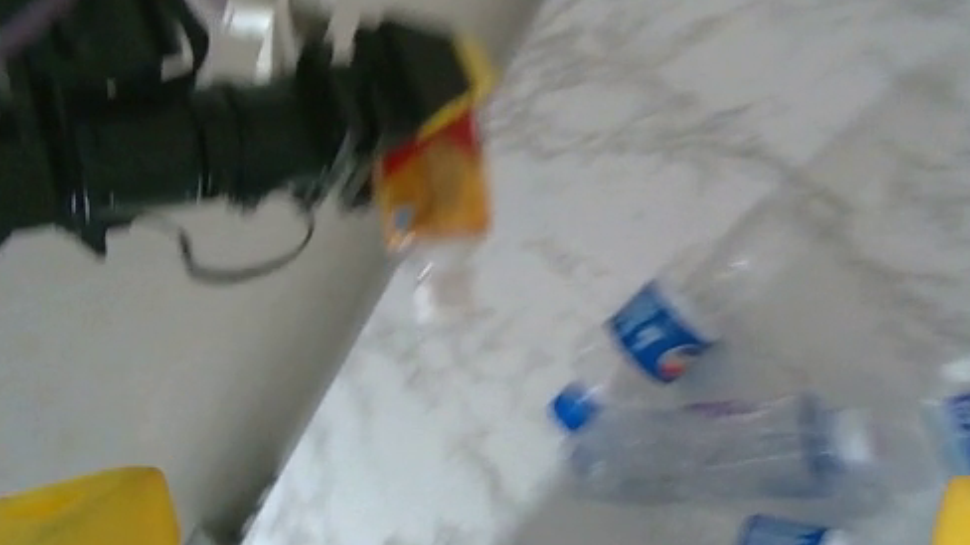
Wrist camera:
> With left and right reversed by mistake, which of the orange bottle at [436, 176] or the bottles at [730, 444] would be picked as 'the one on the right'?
The orange bottle
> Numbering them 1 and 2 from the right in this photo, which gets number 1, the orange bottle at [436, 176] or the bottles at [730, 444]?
The bottles
